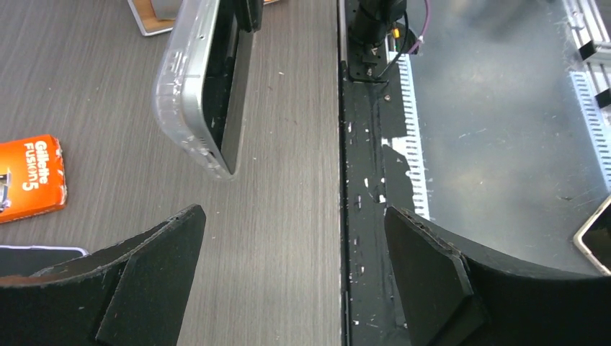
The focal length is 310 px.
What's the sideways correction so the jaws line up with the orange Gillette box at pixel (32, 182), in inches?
Left: 13.5 inches.

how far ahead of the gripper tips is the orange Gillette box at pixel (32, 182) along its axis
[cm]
16.3 centimetres.

